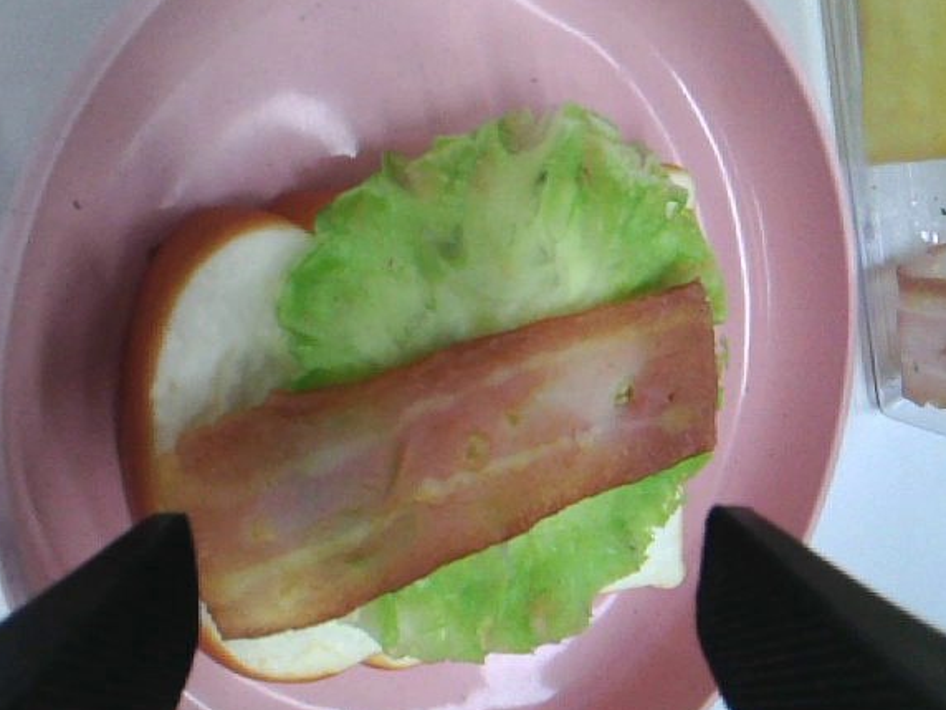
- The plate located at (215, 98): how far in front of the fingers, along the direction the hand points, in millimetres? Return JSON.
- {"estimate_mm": 58}
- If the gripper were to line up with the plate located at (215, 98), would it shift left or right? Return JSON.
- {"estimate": "left"}
